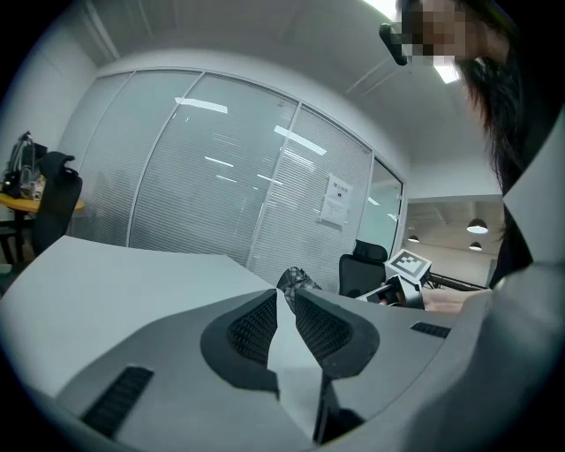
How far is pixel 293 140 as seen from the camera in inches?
42.06

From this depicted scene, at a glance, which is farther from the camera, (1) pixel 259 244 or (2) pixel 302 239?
(2) pixel 302 239

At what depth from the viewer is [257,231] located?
1034 millimetres

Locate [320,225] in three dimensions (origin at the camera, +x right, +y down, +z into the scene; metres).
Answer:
(0.348, -0.001, 1.201)

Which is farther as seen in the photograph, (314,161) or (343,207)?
(343,207)

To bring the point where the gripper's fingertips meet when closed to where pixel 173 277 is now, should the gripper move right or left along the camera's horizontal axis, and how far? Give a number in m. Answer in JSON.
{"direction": "left", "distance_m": 0.432}

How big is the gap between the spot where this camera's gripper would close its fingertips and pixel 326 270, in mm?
1283

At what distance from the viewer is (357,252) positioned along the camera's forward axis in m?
0.939

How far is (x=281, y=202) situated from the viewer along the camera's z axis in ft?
3.532

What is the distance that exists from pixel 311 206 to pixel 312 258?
1.562 feet

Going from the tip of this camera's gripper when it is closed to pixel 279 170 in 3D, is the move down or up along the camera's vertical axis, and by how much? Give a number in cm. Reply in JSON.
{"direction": "up", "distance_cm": 50.7}

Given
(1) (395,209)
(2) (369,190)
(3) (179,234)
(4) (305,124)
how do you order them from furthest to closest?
1. (1) (395,209)
2. (2) (369,190)
3. (4) (305,124)
4. (3) (179,234)

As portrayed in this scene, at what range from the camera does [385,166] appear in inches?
58.32

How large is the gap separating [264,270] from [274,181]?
737 mm

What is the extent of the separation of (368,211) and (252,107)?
1627 mm

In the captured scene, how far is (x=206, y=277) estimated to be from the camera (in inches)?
20.45

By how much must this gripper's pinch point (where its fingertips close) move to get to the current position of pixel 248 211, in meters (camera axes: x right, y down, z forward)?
(-0.275, -0.164, 0.897)

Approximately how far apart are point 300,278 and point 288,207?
2.913ft

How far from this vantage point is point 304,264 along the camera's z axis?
1176 millimetres

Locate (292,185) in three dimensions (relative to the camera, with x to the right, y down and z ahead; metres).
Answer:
(0.080, -0.337, 1.096)

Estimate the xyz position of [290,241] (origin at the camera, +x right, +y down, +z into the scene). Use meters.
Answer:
(0.066, 0.134, 1.123)

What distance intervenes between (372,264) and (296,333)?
0.924 metres

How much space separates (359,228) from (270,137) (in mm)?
1266

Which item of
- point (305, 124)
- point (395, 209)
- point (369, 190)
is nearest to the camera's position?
point (305, 124)

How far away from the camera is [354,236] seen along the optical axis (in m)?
1.338

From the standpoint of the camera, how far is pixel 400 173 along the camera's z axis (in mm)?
1590

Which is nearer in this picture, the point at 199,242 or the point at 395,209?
the point at 199,242
